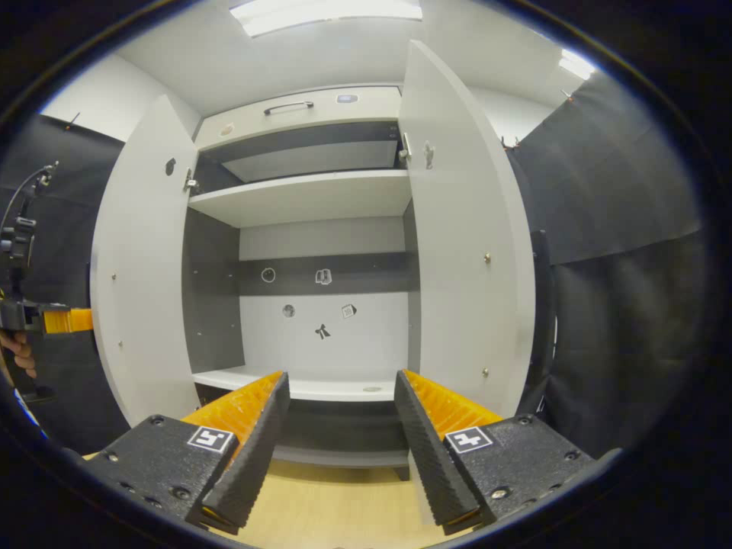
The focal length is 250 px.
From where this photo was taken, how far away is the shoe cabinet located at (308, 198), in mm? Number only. 372
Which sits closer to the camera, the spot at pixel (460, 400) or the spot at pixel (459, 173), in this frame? spot at pixel (460, 400)
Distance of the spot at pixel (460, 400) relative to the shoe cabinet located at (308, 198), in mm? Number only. 371
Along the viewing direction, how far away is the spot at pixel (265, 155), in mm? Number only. 383
